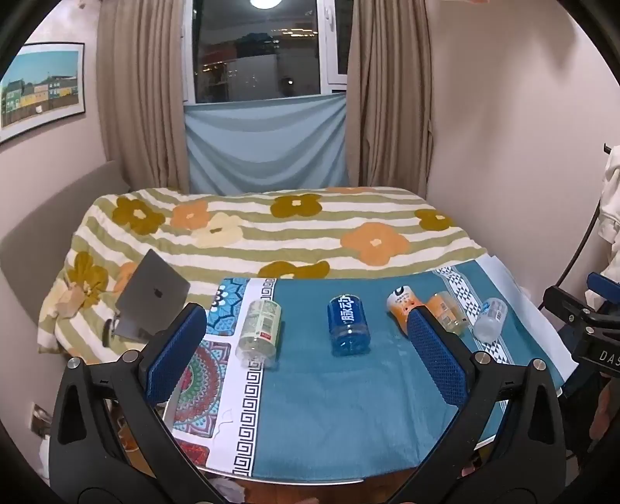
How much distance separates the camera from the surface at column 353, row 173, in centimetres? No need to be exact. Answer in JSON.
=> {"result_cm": 155}
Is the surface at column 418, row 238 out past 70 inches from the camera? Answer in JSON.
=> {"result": false}
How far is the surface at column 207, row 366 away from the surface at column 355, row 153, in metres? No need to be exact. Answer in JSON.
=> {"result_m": 1.46}
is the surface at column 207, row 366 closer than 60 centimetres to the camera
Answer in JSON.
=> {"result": true}
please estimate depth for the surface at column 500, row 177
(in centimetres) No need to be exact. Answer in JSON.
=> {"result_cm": 80}
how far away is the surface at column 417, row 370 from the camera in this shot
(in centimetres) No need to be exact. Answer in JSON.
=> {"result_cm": 32}
